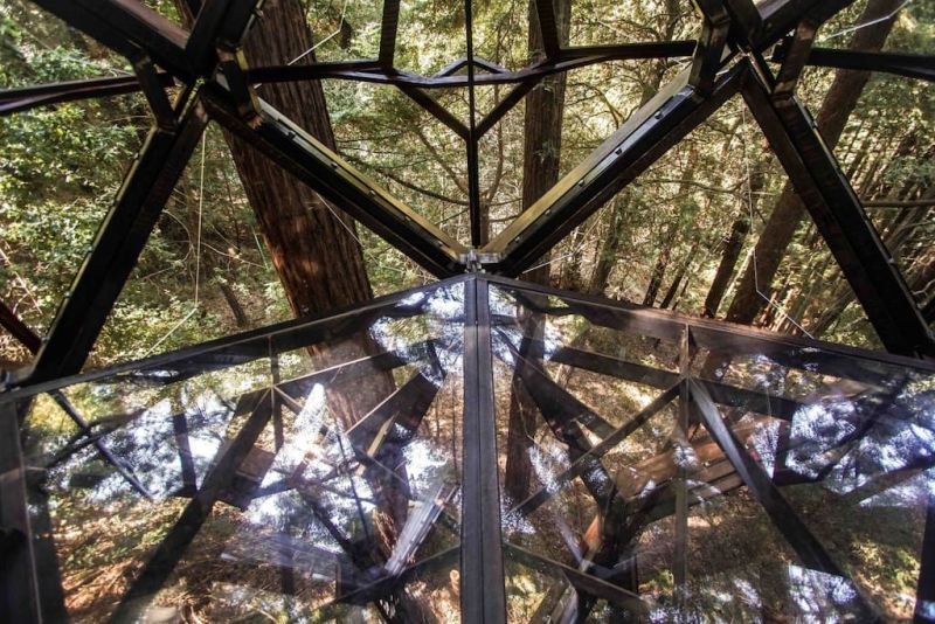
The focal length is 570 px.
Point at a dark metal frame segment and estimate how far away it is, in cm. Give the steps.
Location: (117, 247)
Opposite edges: (44, 380), (196, 102)
Span in the image = √((196 − 44)² + (380 − 102)²) = 317 px
True span ≈ 137.8 cm
Distance from the camera = focal length × true span / span in the image = 570 × 137.8 / 317 = 247.8 cm
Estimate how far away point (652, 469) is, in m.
2.031
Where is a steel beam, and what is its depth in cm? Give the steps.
Location: (482, 80)
Opposite edges: (253, 80), (692, 52)
Span in the image = √((692 − 253)² + (80 − 52)²) = 440 px
True span ≈ 220.0 cm
Distance from the camera = focal length × true span / span in the image = 570 × 220.0 / 440 = 285.0 cm
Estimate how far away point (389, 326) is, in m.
2.710
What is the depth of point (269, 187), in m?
3.862
